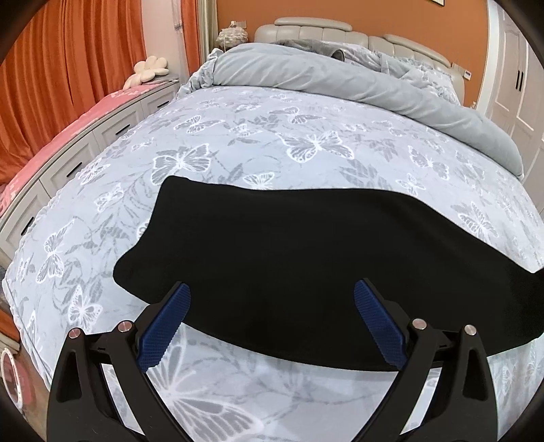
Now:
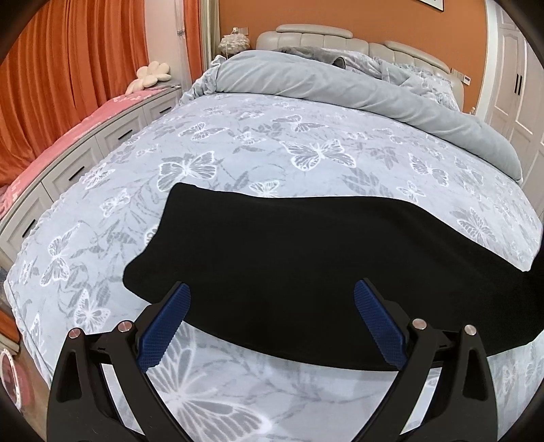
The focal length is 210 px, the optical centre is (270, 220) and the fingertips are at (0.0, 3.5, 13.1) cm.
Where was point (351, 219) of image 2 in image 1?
[348, 212]
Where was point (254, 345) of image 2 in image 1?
[253, 346]
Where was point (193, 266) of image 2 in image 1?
[184, 260]
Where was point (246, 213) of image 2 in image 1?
[240, 206]
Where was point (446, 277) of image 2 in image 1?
[447, 273]
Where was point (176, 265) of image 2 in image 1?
[167, 259]
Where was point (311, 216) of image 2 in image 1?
[306, 209]
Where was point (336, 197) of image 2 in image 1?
[333, 189]
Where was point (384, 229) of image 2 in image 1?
[382, 222]
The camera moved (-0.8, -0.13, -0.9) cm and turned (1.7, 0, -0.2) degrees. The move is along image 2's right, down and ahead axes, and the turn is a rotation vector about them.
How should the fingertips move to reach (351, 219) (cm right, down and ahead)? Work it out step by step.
In image 1: (348, 212)
Lens distortion: small
With the camera's turn undone = (348, 212) rotated by (-1.7, 0, 0.2) degrees = (348, 219)
Shift in x = 348 − 351 = -3 px, too small to triangulate
Depth by eye ≈ 25.6 cm
Right of the camera ≈ 10.4 cm
Down from the camera ≈ -0.1 cm
From the fingertips = (right, down, depth) − fingertips = (10.4, -0.1, 25.6) − (0.0, 3.5, 13.1) = (10.4, -3.6, 12.5) cm
Would the fingertips close on that exact spot? no
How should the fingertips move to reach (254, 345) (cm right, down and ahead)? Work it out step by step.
In image 1: (253, 346)
Lens distortion: too large to triangulate
Depth by eye ≈ 16.7 cm
Right of the camera ≈ -1.5 cm
Down from the camera ≈ 11.4 cm
From the fingertips = (right, down, depth) − fingertips = (-1.5, 11.4, 16.7) − (0.0, 3.5, 13.1) = (-1.5, 7.9, 3.6) cm
Would the fingertips close on that exact spot? no
